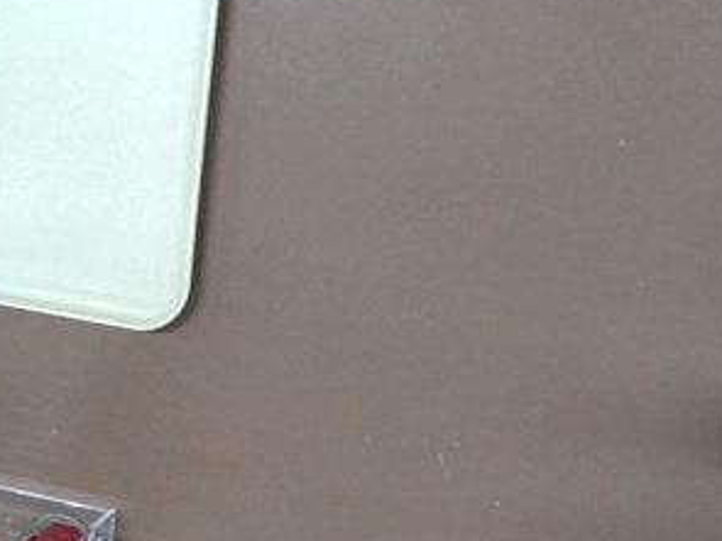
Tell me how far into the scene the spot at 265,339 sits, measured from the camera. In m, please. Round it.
0.62 meters

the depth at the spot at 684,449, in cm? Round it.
59 centimeters

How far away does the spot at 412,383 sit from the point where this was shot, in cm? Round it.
61 centimeters

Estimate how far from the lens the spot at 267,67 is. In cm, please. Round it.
59 centimeters

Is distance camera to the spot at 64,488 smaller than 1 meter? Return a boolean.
true

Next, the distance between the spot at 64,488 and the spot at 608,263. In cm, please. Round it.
39 centimeters

